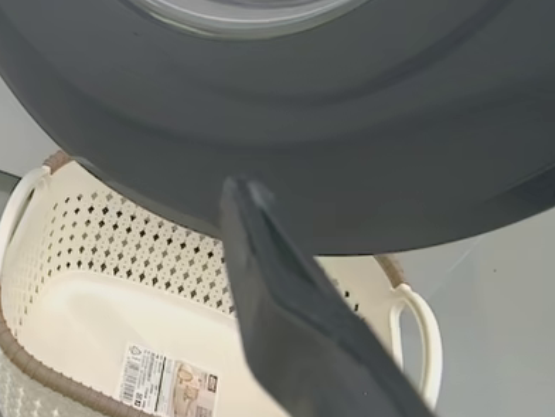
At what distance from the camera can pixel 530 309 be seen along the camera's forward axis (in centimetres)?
81.2

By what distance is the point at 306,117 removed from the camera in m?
0.31

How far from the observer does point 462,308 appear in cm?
77.5

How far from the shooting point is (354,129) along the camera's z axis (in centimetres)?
30.0

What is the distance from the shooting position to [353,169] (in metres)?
0.31

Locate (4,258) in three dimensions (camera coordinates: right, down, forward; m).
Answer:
(-0.171, 0.036, 0.430)

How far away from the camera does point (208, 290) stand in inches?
24.69

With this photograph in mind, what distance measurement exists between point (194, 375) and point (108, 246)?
4.89 inches

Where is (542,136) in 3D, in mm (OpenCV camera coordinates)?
(87, -26, 264)

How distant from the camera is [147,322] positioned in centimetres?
60.9

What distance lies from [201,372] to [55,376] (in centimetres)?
22.0

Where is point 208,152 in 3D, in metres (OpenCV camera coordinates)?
(-0.033, -0.027, 0.349)

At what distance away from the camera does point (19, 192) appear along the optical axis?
0.45m

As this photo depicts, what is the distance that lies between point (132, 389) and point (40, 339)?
0.269 ft

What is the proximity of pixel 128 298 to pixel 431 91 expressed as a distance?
0.41m

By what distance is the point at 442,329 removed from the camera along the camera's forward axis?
29.30 inches
